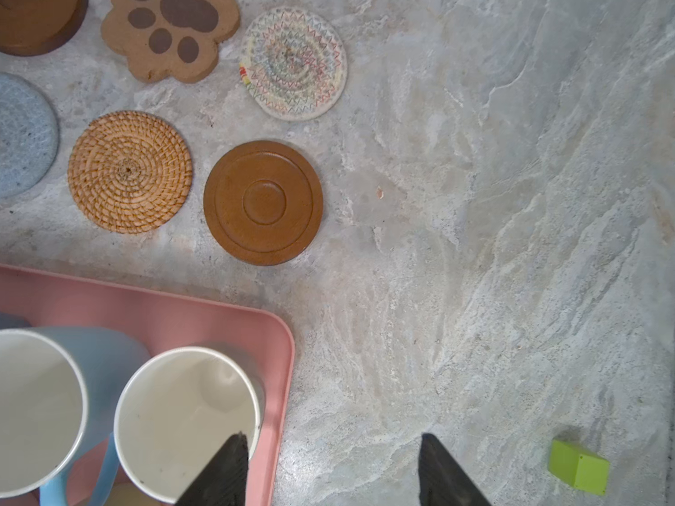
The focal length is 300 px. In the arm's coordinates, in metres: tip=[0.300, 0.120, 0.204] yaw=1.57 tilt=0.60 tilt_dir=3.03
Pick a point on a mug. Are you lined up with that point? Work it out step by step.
Mug: pixel (18, 411)
Spot straight below the gripper: (306, 364)
Gap right in the image ~ -0.190 m
Gap up in the image ~ -0.016 m
Image right, in the arm's axes = (cos(yaw), sin(yaw)) = (cos(1.57), sin(1.57)) = (0.001, 1.000)
Image up, in the arm's axes = (-sin(yaw), cos(yaw)) = (-1.000, 0.001)
Move = gap right * image right + gap up * image up = -0.190 * (0.001, 1.000) + (-0.016) * (-1.000, 0.001) = (0.016, -0.190) m
Target = tip + move = (0.300, 0.120) + (0.016, -0.190) = (0.316, -0.070) m
Length of the move = sqrt(0.016**2 + (-0.190)**2) = 0.191 m
Lined up (within 0.02 m)? 0.191 >= 0.02, so no
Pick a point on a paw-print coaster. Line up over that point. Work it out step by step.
Paw-print coaster: pixel (165, 28)
Spot straight below the gripper: (306, 364)
Gap right in the image ~ -0.136 m
Gap up in the image ~ 0.297 m
Image right, in the arm's axes = (cos(yaw), sin(yaw)) = (cos(1.57), sin(1.57)) = (0.001, 1.000)
Image up, in the arm's axes = (-sin(yaw), cos(yaw)) = (-1.000, 0.001)
Move = gap right * image right + gap up * image up = -0.136 * (0.001, 1.000) + 0.297 * (-1.000, 0.001) = (-0.297, -0.136) m
Target = tip + move = (0.300, 0.120) + (-0.297, -0.136) = (0.003, -0.016) m
Length of the move = sqrt((-0.297)**2 + (-0.136)**2) = 0.327 m
Lined up already (within 0.02 m)? 0.327 >= 0.02, so no
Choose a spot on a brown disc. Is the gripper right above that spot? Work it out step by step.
Brown disc: pixel (261, 193)
Spot straight below the gripper: (306, 364)
Gap right in the image ~ -0.044 m
Gap up in the image ~ 0.149 m
Image right, in the arm's axes = (cos(yaw), sin(yaw)) = (cos(1.57), sin(1.57)) = (0.001, 1.000)
Image up, in the arm's axes = (-sin(yaw), cos(yaw)) = (-1.000, 0.001)
Move = gap right * image right + gap up * image up = -0.044 * (0.001, 1.000) + 0.149 * (-1.000, 0.001) = (-0.149, -0.044) m
Target = tip + move = (0.300, 0.120) + (-0.149, -0.044) = (0.151, 0.076) m
Length of the move = sqrt((-0.149)**2 + (-0.044)**2) = 0.155 m
Lined up (within 0.02 m)? 0.155 >= 0.02, so no
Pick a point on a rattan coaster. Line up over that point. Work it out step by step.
Rattan coaster: pixel (129, 165)
Spot straight below the gripper: (306, 364)
Gap right in the image ~ -0.163 m
Gap up in the image ~ 0.171 m
Image right, in the arm's axes = (cos(yaw), sin(yaw)) = (cos(1.57), sin(1.57)) = (0.001, 1.000)
Image up, in the arm's axes = (-sin(yaw), cos(yaw)) = (-1.000, 0.001)
Move = gap right * image right + gap up * image up = -0.163 * (0.001, 1.000) + 0.171 * (-1.000, 0.001) = (-0.171, -0.163) m
Target = tip + move = (0.300, 0.120) + (-0.171, -0.163) = (0.129, -0.043) m
Length of the move = sqrt((-0.171)**2 + (-0.163)**2) = 0.236 m
Lined up already (within 0.02 m)? 0.236 >= 0.02, so no
